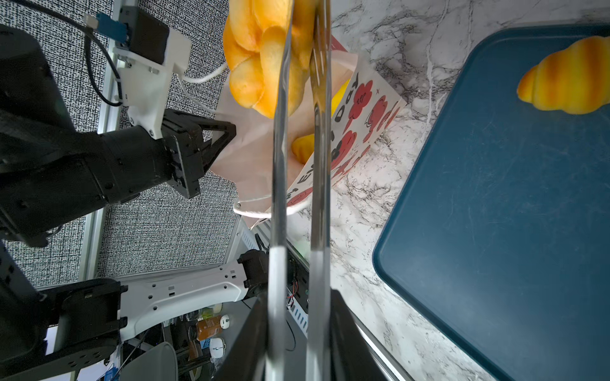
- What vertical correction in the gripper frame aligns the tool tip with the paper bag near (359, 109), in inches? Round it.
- Move 2 inches up.
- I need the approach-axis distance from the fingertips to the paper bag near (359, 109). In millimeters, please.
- It's 195 millimeters.
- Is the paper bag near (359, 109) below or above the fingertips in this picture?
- In the picture, the paper bag near (359, 109) is above the fingertips.
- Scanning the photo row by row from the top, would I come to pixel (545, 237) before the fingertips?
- Yes.
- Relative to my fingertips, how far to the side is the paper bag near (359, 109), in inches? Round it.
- For the paper bag near (359, 109): 3 inches right.
